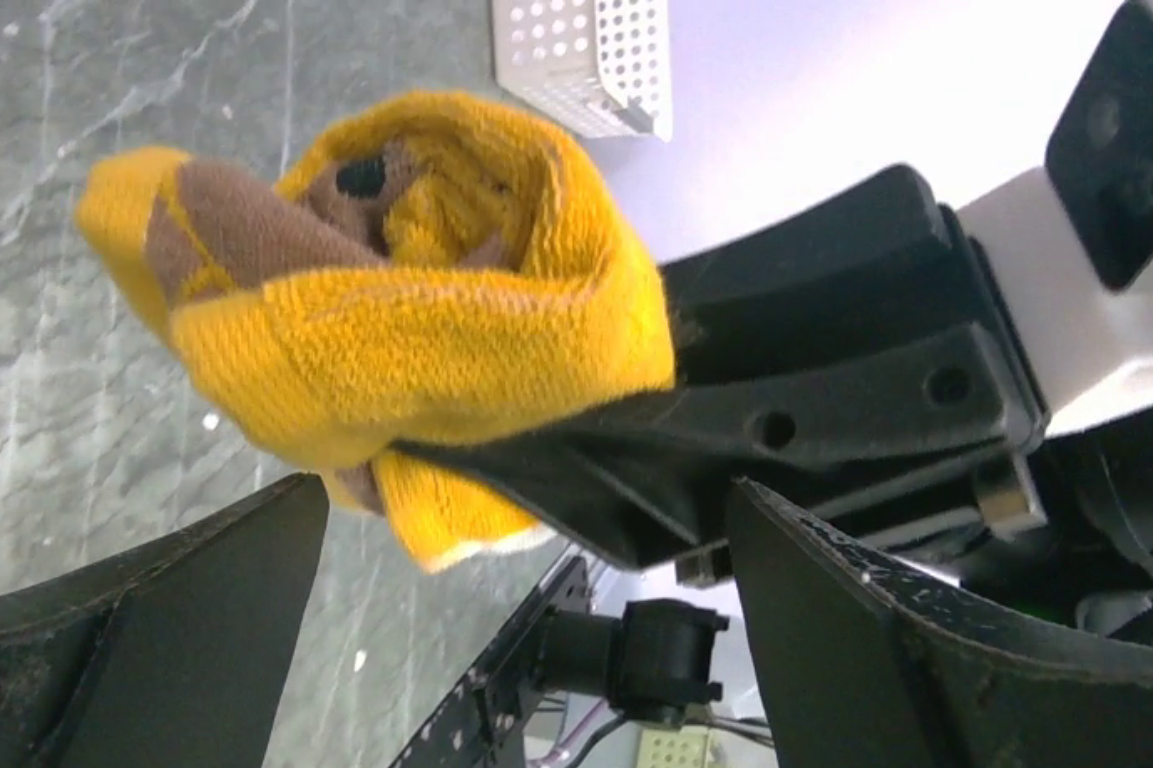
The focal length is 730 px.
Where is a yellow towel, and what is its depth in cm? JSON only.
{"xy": [410, 296], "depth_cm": 9.6}
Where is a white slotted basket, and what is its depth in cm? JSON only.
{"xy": [583, 49], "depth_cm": 48.7}
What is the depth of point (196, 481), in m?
0.290
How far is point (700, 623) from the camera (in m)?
0.514
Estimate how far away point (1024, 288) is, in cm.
15.0
